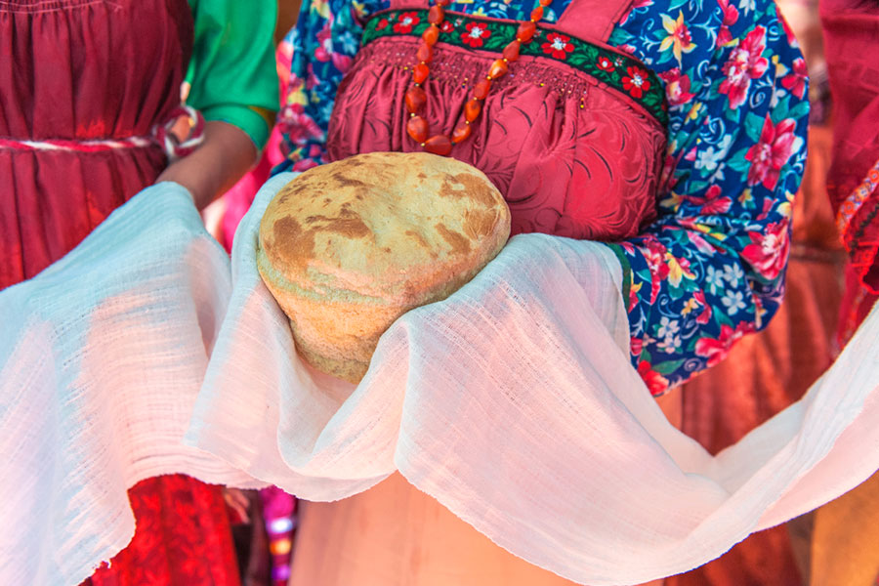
Q1. Next: overall length of the round loaf of bread at (374, 248). I need it in inches. Number only.
A1. 7.9

Q2. Give me the depth of the round loaf of bread at (374, 248). I need it in inches. Number only.
A2. 30.7

